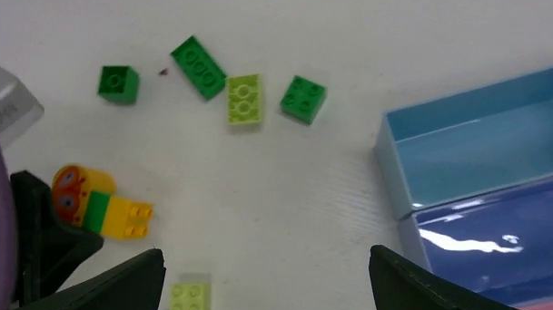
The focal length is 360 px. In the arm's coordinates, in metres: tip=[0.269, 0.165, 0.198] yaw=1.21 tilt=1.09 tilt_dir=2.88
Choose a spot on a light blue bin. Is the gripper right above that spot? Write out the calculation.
Light blue bin: at (496, 137)
Where the gripper would land: (312, 269)
Gap right in the image ~ 0.160 m
Gap up in the image ~ 0.108 m
Image right, in the arm's axes = (cos(yaw), sin(yaw)) = (cos(1.21), sin(1.21)) = (0.353, 0.936)
Image up, in the arm's axes = (-sin(yaw), cos(yaw)) = (-0.936, 0.353)
Move = gap right * image right + gap up * image up = 0.160 * (0.353, 0.936) + 0.108 * (-0.936, 0.353) = (-0.045, 0.188) m
New position = tip + move = (0.269, 0.165) + (-0.045, 0.188) = (0.224, 0.353) m
Distance to move = sqrt((-0.045)**2 + 0.188**2) = 0.193 m
Lined up (within 0.02 m)? 0.193 >= 0.02, so no
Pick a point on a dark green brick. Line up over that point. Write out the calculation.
Dark green brick: at (304, 97)
Where the gripper would land: (312, 269)
Gap right in the image ~ 0.000 m
Gap up in the image ~ 0.152 m
Image right, in the arm's axes = (cos(yaw), sin(yaw)) = (cos(1.21), sin(1.21)) = (0.353, 0.936)
Image up, in the arm's axes = (-sin(yaw), cos(yaw)) = (-0.936, 0.353)
Move = gap right * image right + gap up * image up = 0.000 * (0.353, 0.936) + 0.152 * (-0.936, 0.353) = (-0.142, 0.054) m
New position = tip + move = (0.269, 0.165) + (-0.142, 0.054) = (0.127, 0.219) m
Distance to move = sqrt((-0.142)**2 + 0.054**2) = 0.152 m
Lined up already (within 0.02 m)? 0.152 >= 0.02, so no
